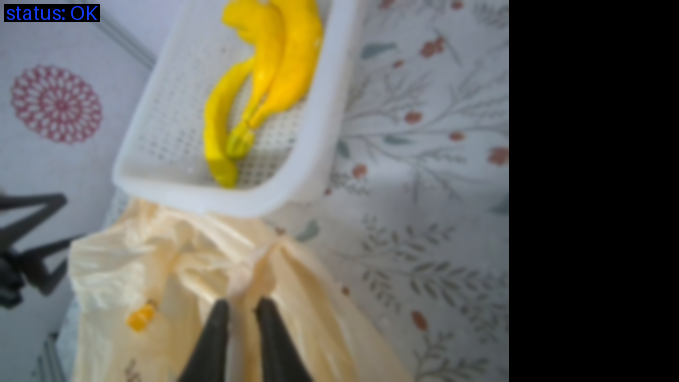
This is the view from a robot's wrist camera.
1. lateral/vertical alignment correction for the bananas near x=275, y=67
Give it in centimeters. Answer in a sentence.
I'd say 3.1 cm right and 9.3 cm up.
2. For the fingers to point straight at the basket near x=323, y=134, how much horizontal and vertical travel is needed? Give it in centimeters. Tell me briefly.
Roughly 3.4 cm right and 6.5 cm up.
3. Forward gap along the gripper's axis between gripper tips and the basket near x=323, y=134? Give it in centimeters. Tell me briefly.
3.5 cm more.
